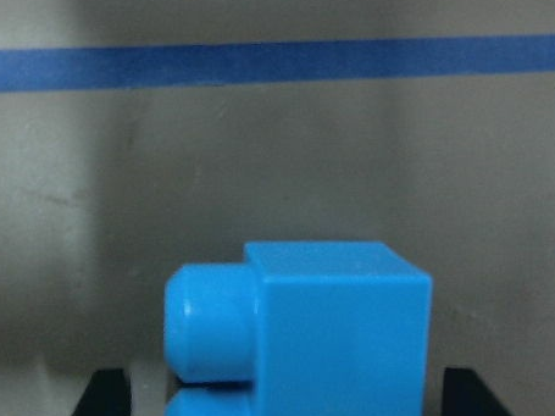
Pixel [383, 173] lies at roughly 15.5 cm from the camera.
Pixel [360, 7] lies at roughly 14.3 cm from the camera.
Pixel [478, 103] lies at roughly 15.5 cm from the camera.
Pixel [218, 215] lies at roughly 14.9 cm from the camera.
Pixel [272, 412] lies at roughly 12.3 cm from the camera.
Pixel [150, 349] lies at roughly 15.4 cm from the camera.
